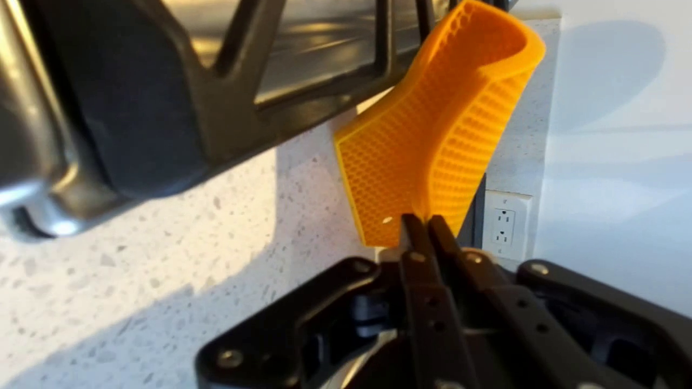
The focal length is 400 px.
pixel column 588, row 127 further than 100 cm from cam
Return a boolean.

false

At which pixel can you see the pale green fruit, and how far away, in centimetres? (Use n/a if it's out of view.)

n/a

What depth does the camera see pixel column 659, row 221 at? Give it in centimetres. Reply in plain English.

Relative to the camera, pixel column 659, row 221 sits at a depth of 58.2 cm.

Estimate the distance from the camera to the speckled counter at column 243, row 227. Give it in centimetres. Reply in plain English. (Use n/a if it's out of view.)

The distance from the camera to the speckled counter at column 243, row 227 is 16.9 cm.

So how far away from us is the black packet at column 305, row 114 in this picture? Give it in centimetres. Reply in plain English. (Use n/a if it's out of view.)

n/a

